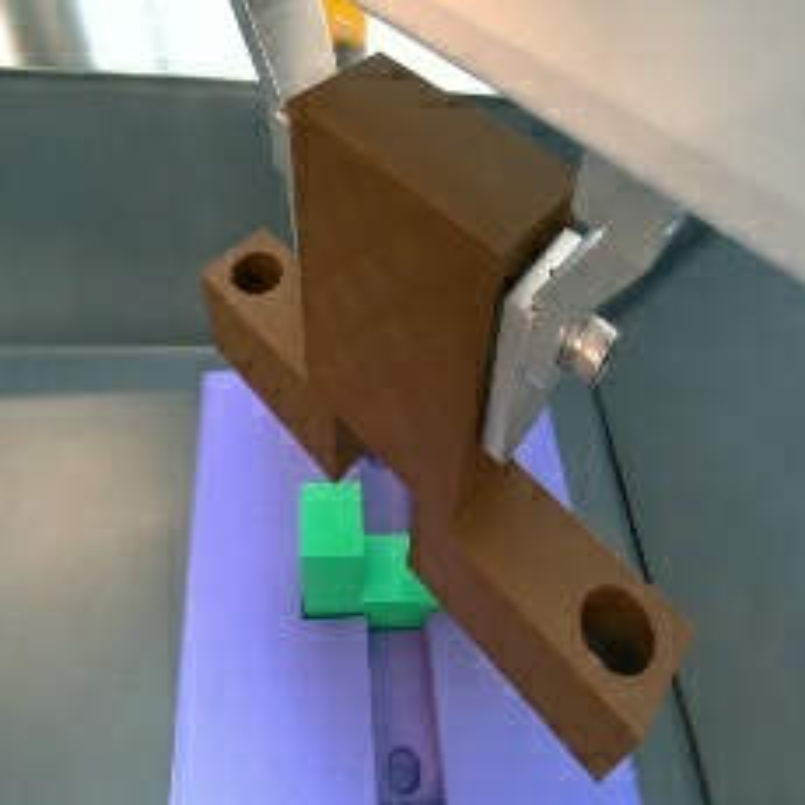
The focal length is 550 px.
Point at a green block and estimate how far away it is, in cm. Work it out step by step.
Pixel: (330, 516)
Edges: (302, 549), (362, 549)
Size in the image = 362 - 302 = 60 px
Physical size: about 2.8 cm
Distance = focal length * physical size / size in the image = 550 * 2.8 / 60 = 25.7 cm
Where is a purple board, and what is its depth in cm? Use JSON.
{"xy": [274, 785], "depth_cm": 25.8}
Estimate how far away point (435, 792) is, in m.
0.280
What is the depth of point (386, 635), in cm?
31.6
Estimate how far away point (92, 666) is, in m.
0.324
